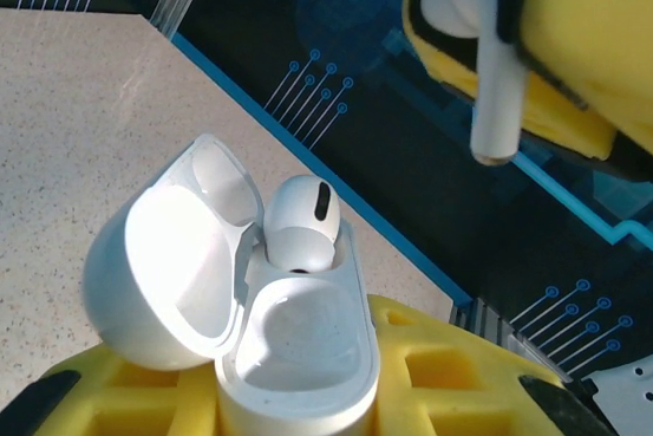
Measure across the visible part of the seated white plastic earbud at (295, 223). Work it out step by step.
True size ~ 1.4 cm
Edge pixels: (263, 223), (339, 223)
Apparent size = 339 - 263 = 76 px
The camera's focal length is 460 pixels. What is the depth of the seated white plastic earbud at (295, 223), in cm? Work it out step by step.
Depth = focal length * true size / apparent size = 460 * 1.4 / 76 = 8.5 cm
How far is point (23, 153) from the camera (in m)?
0.434
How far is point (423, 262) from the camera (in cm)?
74.2
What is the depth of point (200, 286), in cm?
6.3
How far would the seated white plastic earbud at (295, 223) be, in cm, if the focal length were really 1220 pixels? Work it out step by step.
Depth = focal length * true size / apparent size = 1220 * 1.4 / 76 = 22.5 cm
